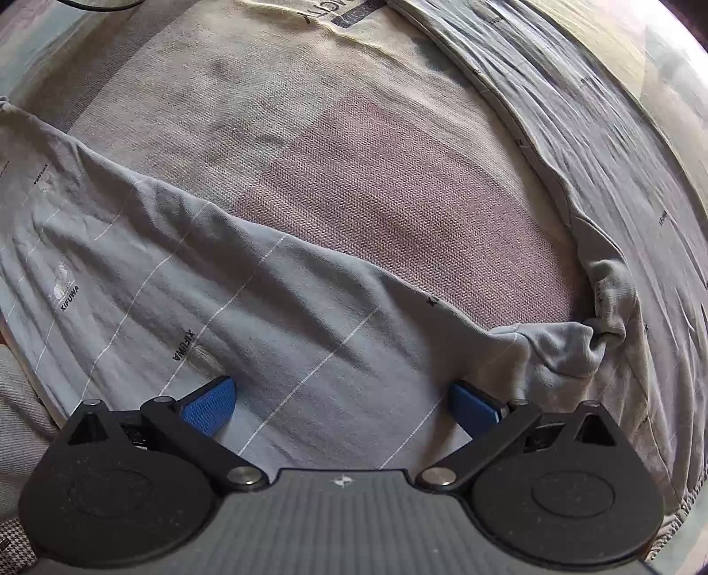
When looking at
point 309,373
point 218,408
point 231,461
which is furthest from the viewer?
point 309,373

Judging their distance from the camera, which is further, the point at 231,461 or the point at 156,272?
the point at 156,272

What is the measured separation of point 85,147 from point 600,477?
0.277m

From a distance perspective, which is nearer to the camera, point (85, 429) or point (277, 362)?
point (85, 429)

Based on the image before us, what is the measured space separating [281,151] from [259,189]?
0.023 m

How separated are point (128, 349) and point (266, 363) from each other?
7.8 cm

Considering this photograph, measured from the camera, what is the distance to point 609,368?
134mm

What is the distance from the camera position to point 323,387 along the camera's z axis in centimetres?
14.3

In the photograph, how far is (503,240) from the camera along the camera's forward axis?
155 mm

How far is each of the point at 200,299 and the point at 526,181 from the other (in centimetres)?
18.5

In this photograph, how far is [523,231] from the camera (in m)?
0.156

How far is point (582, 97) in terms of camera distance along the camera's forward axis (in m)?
0.154

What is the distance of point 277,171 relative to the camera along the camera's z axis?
154mm

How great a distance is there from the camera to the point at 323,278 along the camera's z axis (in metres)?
0.145

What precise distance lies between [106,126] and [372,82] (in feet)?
0.563

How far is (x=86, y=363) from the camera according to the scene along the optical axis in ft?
0.464

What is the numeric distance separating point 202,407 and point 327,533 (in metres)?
0.075

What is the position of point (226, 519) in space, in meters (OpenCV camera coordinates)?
(-0.019, 0.036, 0.044)

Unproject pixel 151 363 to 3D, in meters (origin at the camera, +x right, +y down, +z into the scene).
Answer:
(-0.098, 0.030, 0.145)

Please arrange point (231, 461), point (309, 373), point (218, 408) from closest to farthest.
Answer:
point (231, 461), point (218, 408), point (309, 373)

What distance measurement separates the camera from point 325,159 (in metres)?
0.155

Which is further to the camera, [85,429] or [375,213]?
[375,213]

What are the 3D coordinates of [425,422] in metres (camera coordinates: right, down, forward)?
(0.038, 0.056, 0.144)
